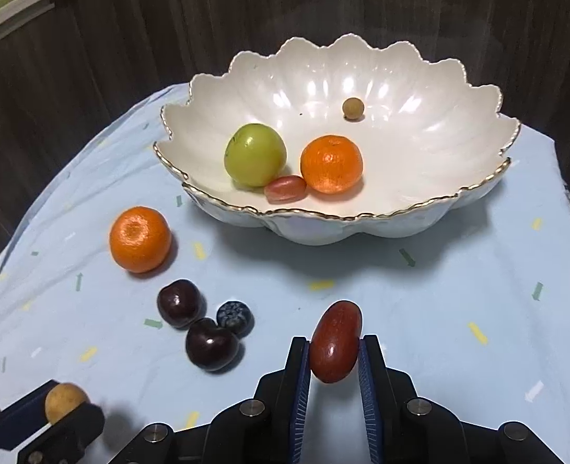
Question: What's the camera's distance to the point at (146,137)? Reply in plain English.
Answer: It's about 14.0 in away.

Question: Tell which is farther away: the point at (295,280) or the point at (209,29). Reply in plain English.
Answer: I think the point at (209,29).

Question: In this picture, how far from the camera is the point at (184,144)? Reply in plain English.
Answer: 9.7 in.

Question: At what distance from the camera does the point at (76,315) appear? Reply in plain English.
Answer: I'd say 8.1 in.

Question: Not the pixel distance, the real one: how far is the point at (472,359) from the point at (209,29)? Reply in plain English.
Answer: 25.8 in or so.

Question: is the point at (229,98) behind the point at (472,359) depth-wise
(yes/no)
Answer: Yes.

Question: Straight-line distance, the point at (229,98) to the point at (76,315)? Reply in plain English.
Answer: The distance is about 9.5 in.

